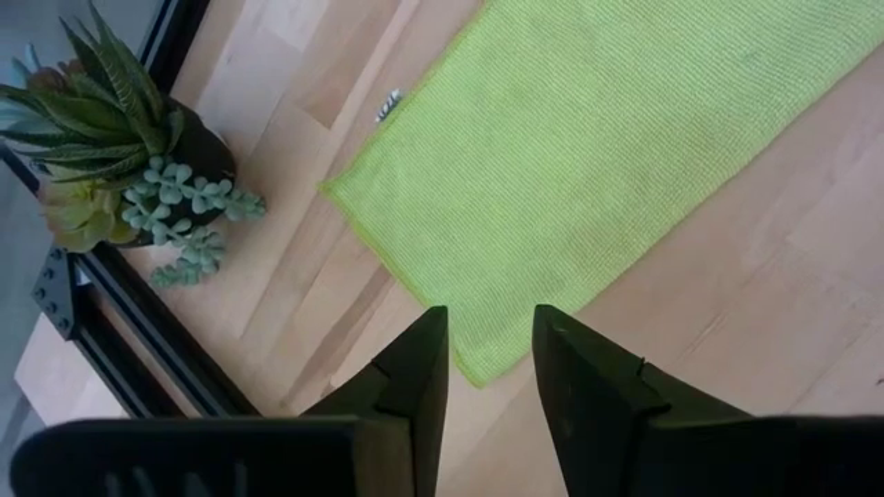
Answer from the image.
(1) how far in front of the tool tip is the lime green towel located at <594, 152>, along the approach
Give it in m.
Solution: 0.131 m.
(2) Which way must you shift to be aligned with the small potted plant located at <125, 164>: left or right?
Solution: Left.
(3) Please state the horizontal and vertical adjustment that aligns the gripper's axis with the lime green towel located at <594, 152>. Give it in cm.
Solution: 6.4 cm to the right and 2.6 cm up.
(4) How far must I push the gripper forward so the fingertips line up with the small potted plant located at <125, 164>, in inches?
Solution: 5.7 in.
